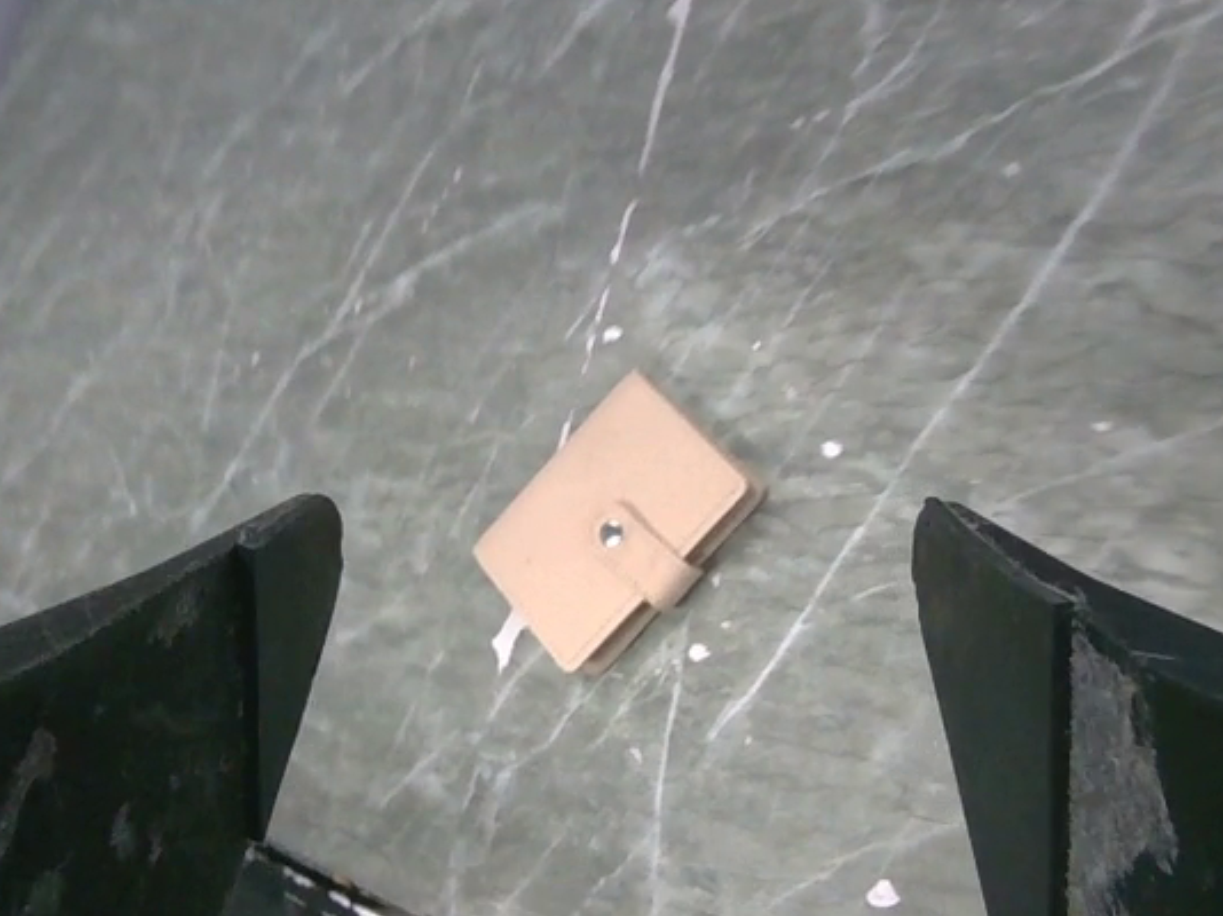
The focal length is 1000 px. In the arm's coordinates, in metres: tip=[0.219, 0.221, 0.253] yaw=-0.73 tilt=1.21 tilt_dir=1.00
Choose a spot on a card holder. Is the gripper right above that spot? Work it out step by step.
Card holder: at (592, 555)
Where the gripper would land: (902, 639)
Offset right in the image: about -0.117 m
Offset up in the image: about 0.035 m
Image right, in the arm's axes = (cos(yaw), sin(yaw)) = (cos(-0.73), sin(-0.73)) = (0.745, -0.667)
Image up, in the arm's axes = (-sin(yaw), cos(yaw)) = (0.667, 0.745)
Move = offset right * image right + offset up * image up = -0.117 * (0.745, -0.667) + 0.035 * (0.667, 0.745) = (-0.064, 0.104) m
Target = tip + move = (0.219, 0.221) + (-0.064, 0.104) = (0.155, 0.325) m
Distance to move = sqrt((-0.064)^2 + 0.104^2) = 0.122 m
Lined up (within 0.02 m)? 0.122 >= 0.02, so no
